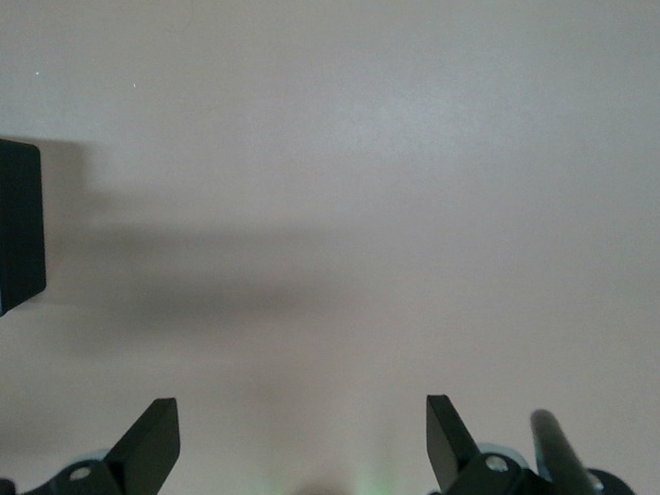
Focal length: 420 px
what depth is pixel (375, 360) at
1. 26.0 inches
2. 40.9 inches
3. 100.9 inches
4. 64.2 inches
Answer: 1. 26.0 inches
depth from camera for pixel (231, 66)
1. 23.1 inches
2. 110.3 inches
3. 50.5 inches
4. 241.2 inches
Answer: 1. 23.1 inches
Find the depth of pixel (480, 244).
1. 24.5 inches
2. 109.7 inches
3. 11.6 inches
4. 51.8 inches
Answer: 1. 24.5 inches
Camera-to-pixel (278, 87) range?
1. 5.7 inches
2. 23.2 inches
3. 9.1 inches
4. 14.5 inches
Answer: 2. 23.2 inches
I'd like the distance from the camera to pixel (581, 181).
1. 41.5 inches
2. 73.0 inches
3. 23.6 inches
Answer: 3. 23.6 inches
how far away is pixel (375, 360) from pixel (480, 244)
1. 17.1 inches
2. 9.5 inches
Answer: 2. 9.5 inches
